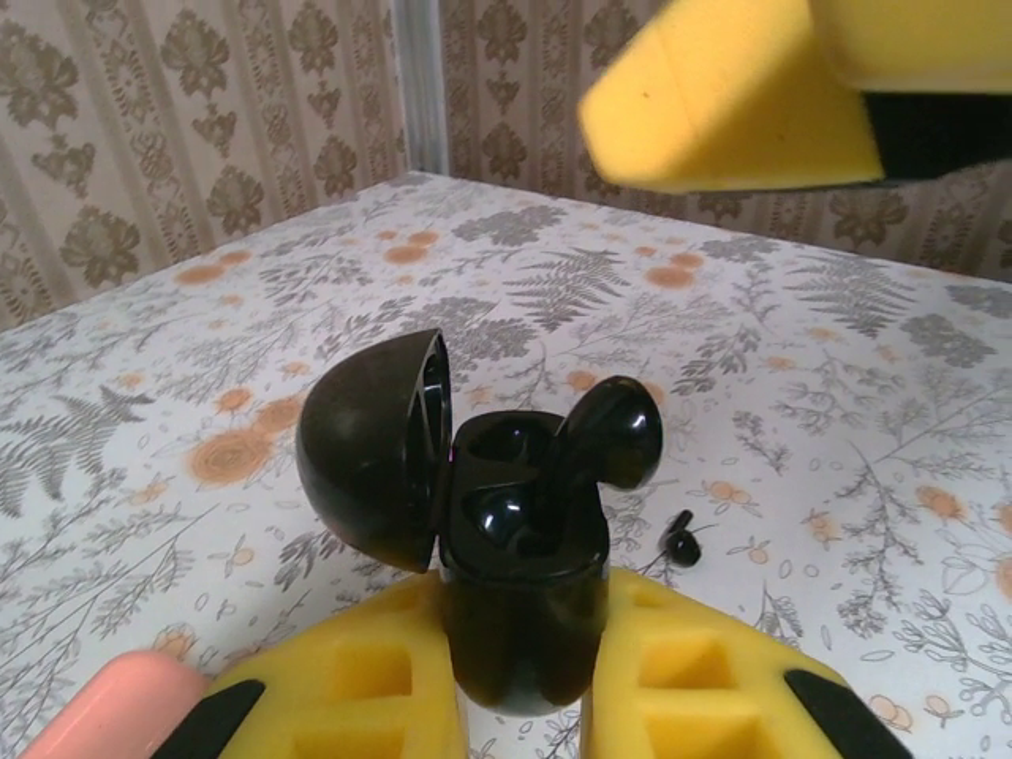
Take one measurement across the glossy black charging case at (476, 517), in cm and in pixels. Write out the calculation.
Real span ≈ 3.7 cm
Edge pixels: (298, 462), (607, 558)
Span in pixels = √((607 − 298)² + (558 − 462)²) = 324 px
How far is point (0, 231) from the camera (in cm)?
47.6
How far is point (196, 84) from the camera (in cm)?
56.8
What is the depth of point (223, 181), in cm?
62.0
